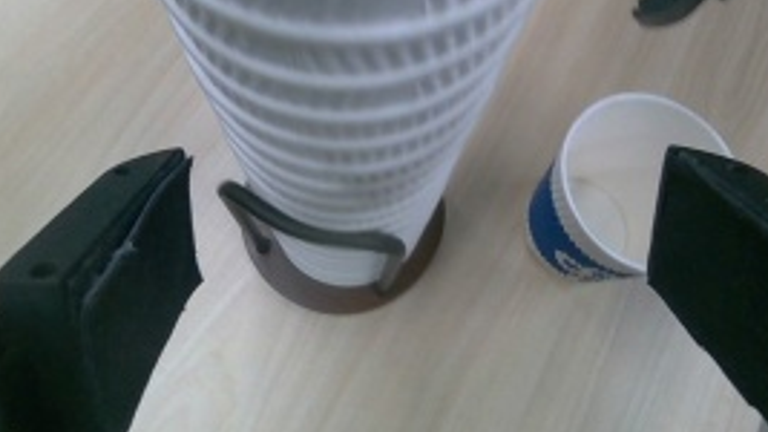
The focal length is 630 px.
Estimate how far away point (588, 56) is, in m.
0.386
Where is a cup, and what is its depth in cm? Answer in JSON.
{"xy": [596, 191], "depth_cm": 34.9}
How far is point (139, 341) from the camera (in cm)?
7.8
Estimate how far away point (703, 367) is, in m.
0.322
